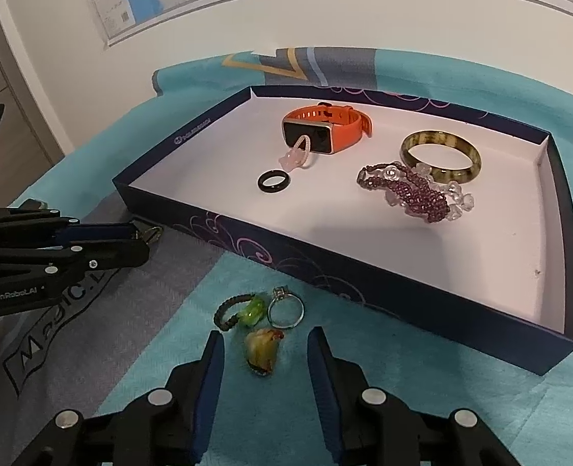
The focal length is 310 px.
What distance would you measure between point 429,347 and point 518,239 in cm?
9.2

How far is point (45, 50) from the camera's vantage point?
2.366 feet

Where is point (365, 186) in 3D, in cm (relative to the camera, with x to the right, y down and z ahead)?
(5.2, -3.1, 19.7)

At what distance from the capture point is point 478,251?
5.78 inches

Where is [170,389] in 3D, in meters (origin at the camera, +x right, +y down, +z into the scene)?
(-0.033, 0.045, 0.077)

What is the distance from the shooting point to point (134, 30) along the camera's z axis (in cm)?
49.5

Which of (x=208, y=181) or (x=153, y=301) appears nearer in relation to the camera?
(x=153, y=301)

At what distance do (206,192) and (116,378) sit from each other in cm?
14.6

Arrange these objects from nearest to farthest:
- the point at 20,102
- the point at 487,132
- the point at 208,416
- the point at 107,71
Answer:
the point at 208,416 < the point at 487,132 < the point at 107,71 < the point at 20,102

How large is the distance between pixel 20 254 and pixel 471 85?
404 mm

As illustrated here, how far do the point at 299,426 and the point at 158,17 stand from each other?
63.5 centimetres

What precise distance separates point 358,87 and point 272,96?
0.390 feet

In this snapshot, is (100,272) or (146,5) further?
(146,5)

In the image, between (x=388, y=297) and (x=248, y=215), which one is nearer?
(x=388, y=297)

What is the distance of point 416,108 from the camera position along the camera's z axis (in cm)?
23.4

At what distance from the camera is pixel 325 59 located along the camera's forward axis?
350mm

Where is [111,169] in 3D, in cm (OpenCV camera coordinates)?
(-19.8, -7.7, 31.3)

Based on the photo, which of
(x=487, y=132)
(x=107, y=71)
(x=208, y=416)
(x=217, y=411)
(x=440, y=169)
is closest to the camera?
(x=208, y=416)

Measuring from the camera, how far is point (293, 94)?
11.62 inches

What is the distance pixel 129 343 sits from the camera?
14.5 centimetres

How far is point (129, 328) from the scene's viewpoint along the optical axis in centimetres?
15.3

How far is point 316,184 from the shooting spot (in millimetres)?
210

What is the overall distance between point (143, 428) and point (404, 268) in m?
0.134
